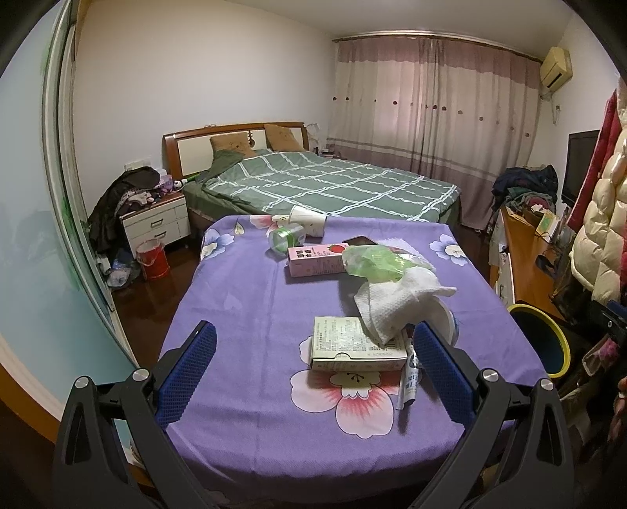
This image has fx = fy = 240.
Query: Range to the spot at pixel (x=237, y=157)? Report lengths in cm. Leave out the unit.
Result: 199.7
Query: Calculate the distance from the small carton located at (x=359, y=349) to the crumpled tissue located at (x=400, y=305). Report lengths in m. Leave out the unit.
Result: 0.073
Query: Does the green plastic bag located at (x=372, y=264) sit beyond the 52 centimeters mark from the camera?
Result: Nope
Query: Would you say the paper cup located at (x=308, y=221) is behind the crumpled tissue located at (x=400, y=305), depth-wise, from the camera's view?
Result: Yep
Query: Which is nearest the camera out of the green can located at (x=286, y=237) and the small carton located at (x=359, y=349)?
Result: small carton
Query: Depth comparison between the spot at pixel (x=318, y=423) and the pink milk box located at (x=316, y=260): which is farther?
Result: pink milk box located at (x=316, y=260)
